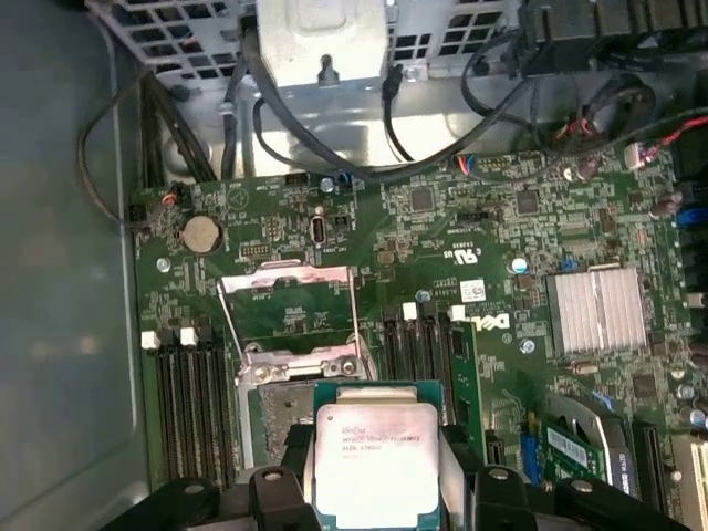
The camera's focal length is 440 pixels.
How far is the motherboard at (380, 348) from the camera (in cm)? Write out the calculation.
Actual size ≈ 29.9 cm
Edge pixels: (144, 362), (691, 330)
Size in the image = √((691 − 144)² + (362 − 330)²) = 548 px
Depth = focal length × actual size ÷ size in the image = 440 × 29.9 ÷ 548 = 24.0 cm
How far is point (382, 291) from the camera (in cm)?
24.1
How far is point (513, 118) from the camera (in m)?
0.237
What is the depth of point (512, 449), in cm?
23.5
